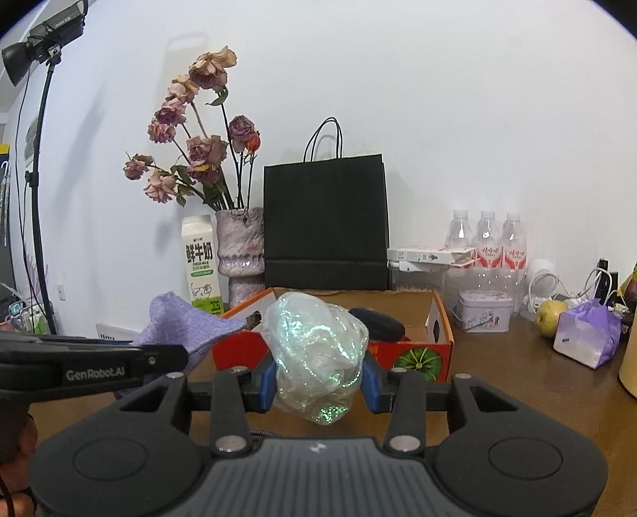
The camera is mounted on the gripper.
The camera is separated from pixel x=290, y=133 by 64.1cm.
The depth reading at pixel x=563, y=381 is 29.2cm.
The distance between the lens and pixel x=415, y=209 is 60.6cm.
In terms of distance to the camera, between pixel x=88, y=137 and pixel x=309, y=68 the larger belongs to pixel x=88, y=137.
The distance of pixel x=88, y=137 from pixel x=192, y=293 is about 98.4cm.
